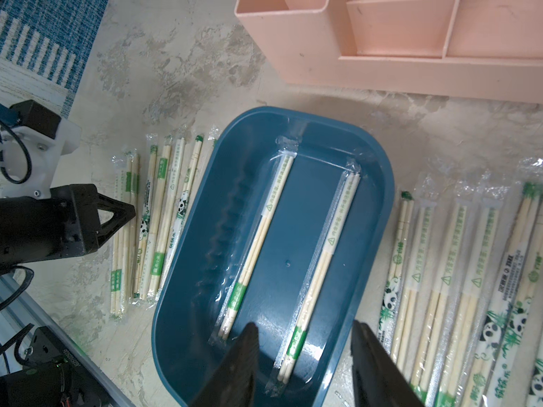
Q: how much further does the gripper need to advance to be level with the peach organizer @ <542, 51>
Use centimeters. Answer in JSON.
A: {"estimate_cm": 13.1}
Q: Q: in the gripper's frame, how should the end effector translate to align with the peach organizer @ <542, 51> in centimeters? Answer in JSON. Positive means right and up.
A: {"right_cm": 16.3, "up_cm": 10.6}
